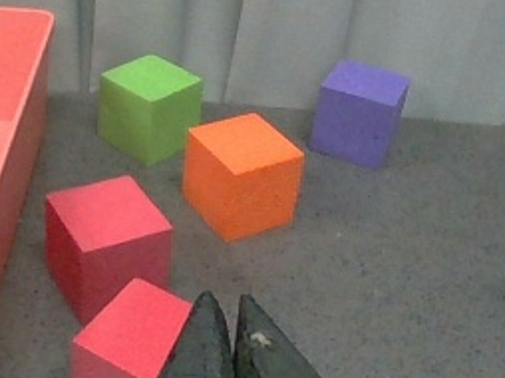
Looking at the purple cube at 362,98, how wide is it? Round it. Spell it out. six centimetres
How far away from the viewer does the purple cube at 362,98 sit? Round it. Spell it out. sixty-three centimetres
